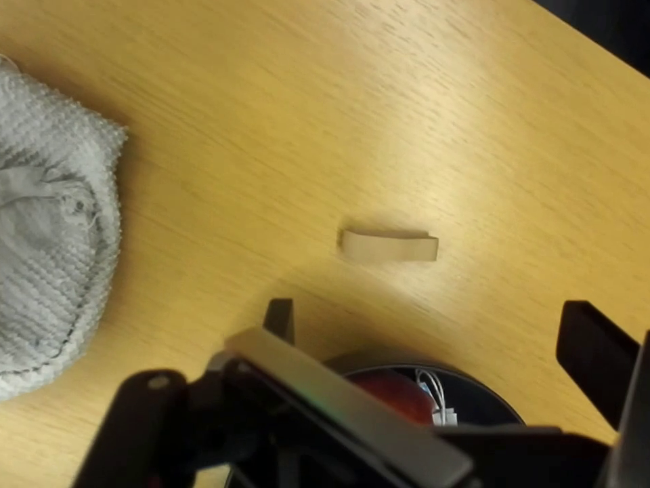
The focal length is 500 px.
Distance of the bowl located at (483, 401) from the lens? I need it in cm. Answer: About 26.2 cm
Tell me which of point (92, 194) and point (40, 419) is more distant from the lens. Answer: Point (40, 419)
Need the farther of point (289, 90) and point (641, 302) from the camera. Answer: Point (641, 302)
Camera distance of the red radish located at (396, 392)? I need it in cm. Answer: About 27.7 cm
Range to point (100, 390)? I need it in cm. Answer: About 29.5 cm
Along the viewing direction, how far away is point (477, 38)? I need it in cm. Answer: About 27.3 cm
How far back from the lens is point (642, 215)? I need it in cm. Answer: About 30.4 cm
